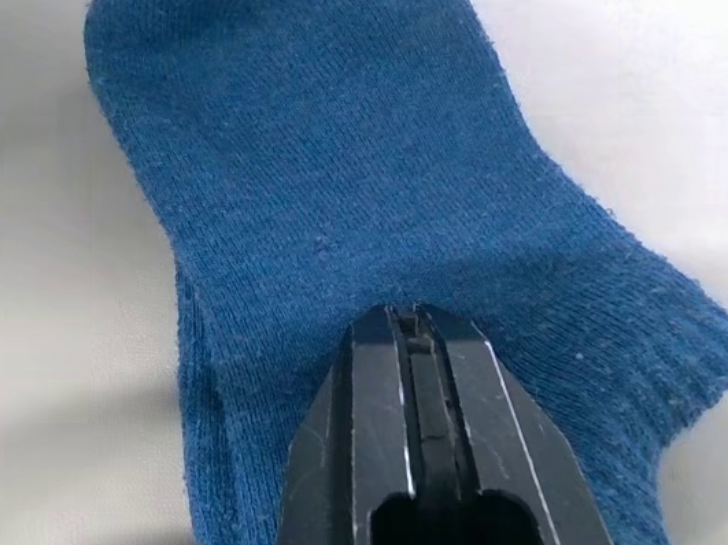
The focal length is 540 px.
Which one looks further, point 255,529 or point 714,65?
point 714,65

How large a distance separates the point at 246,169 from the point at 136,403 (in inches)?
1.87

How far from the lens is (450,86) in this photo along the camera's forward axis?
111 mm

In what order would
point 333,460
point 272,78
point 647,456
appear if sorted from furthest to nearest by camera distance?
1. point 272,78
2. point 647,456
3. point 333,460

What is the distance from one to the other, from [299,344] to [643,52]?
11.7 centimetres

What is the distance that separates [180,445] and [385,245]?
0.164 feet

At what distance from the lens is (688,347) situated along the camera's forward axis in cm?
8.7

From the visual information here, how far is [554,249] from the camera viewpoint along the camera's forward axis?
9.8cm

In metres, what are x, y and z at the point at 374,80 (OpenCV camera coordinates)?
(0.002, -0.040, 0.112)

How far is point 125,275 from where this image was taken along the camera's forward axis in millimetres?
104

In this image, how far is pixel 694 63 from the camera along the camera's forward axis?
138 millimetres

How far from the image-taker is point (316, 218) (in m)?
0.10

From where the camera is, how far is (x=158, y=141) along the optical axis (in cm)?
10.4

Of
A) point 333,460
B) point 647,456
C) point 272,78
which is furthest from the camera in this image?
point 272,78

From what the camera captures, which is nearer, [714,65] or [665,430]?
[665,430]

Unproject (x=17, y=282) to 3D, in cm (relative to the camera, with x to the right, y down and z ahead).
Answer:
(-6.7, 0.2, 10.1)

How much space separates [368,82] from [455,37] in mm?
21

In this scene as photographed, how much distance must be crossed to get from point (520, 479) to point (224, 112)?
8.7 cm

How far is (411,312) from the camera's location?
0.303 ft

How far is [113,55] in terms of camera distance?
0.11 meters

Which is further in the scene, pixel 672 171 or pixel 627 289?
pixel 672 171

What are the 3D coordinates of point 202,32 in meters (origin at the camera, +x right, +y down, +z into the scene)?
(-0.035, -0.052, 0.114)

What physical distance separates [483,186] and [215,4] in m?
0.07
